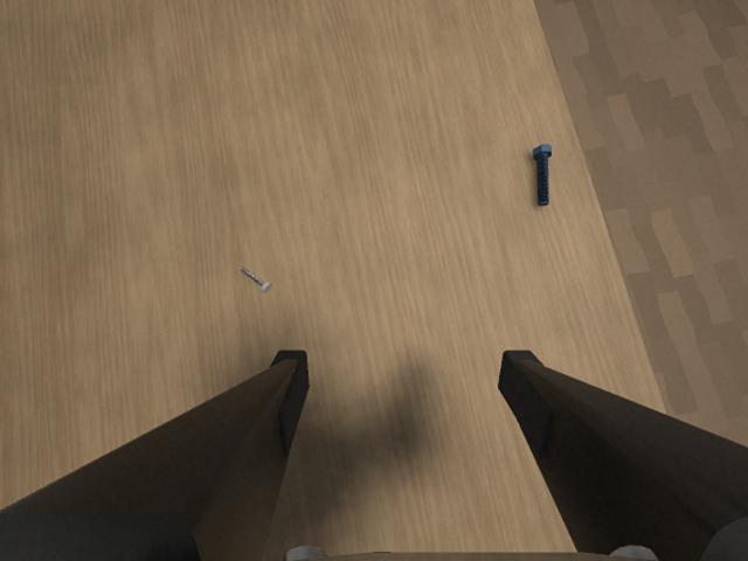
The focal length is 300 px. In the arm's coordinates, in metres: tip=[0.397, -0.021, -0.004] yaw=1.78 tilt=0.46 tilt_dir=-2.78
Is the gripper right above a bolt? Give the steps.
Bolt: at (257, 281)
Where the gripper would land: (400, 347)
Offset right in the picture ≈ -0.087 m
Offset up in the picture ≈ 0.040 m
Picture right, in the arm's axes = (cos(yaw), sin(yaw)) = (cos(1.78), sin(1.78)) = (-0.208, 0.978)
Picture up, in the arm's axes = (-sin(yaw), cos(yaw)) = (-0.978, -0.208)
Move = offset right · picture right + offset up · picture up = -0.087 · (-0.208, 0.978) + 0.040 · (-0.978, -0.208) = (-0.021, -0.093) m
New position = tip + move = (0.397, -0.021) + (-0.021, -0.093) = (0.376, -0.114) m
Distance to move = √((-0.021)² + (-0.093)²) = 0.095 m
Lined up (within 0.02 m)? 0.095 ≥ 0.02, so no
